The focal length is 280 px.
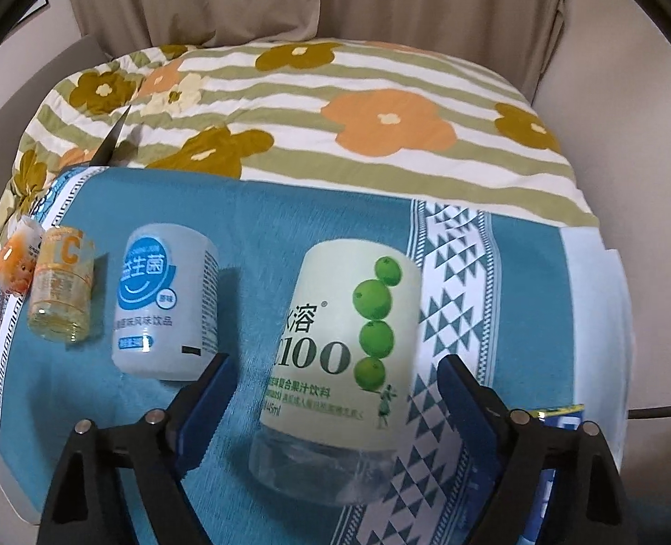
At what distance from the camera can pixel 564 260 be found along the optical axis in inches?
7.06

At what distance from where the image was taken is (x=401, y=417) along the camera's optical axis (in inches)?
3.84

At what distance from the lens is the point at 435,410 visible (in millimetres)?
139

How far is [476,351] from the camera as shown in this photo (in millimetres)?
153

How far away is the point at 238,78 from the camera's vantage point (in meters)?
0.66

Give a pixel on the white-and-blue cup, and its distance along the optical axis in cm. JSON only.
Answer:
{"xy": [165, 305], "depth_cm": 11.2}

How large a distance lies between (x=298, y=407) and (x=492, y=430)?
0.212ft

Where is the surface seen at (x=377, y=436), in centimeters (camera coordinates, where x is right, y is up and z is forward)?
(1.5, -5.9, 8.8)

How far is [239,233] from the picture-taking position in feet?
0.64

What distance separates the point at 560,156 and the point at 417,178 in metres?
0.41

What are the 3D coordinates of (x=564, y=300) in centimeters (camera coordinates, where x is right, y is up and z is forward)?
(17.7, -1.9, 16.4)

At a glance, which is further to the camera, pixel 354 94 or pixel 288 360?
pixel 354 94

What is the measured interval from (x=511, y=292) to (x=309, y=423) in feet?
0.53

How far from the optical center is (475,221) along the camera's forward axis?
8.18 inches

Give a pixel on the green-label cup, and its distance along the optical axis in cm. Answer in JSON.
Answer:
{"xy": [339, 364], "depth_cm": 9.5}

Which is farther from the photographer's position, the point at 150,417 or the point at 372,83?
the point at 372,83

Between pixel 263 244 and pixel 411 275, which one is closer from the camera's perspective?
pixel 411 275

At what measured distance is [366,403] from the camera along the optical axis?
0.09 m

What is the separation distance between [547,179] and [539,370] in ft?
1.54
